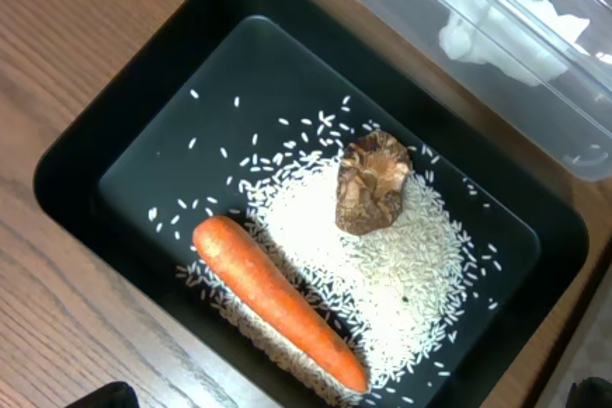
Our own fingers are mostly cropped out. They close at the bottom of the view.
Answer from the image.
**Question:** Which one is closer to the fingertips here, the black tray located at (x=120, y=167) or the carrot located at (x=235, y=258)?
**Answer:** The carrot

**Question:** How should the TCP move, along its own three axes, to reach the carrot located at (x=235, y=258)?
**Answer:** Left 0.066 m, then down 0.047 m, then forward 0.152 m

